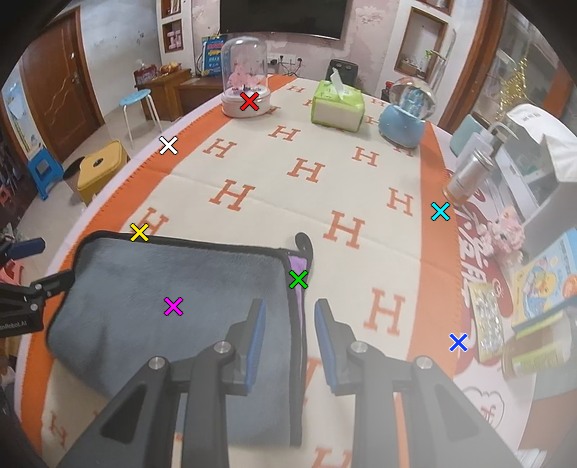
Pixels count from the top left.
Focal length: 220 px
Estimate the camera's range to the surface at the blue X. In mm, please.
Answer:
195 mm
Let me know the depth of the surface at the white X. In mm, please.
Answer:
329 mm
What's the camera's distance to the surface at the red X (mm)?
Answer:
358 mm
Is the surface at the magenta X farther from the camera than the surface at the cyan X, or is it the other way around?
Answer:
the surface at the cyan X
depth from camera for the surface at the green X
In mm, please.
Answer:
211 mm
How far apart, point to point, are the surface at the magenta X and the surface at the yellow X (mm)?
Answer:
120 mm
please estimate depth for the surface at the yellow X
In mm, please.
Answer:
235 mm
